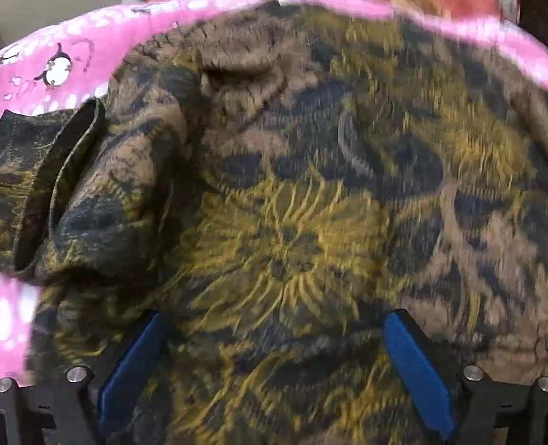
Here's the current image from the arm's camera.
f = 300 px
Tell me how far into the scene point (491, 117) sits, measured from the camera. Point (491, 117) sits about 16.5 centimeters away.
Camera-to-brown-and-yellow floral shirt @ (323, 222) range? 12.8 centimeters or so.
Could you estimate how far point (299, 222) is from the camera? Estimated at 13.0 centimeters.
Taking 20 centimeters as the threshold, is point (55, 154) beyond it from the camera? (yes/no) No.
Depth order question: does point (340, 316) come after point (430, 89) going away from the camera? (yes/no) No.
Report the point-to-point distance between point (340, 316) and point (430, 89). roughly 17.2 centimeters
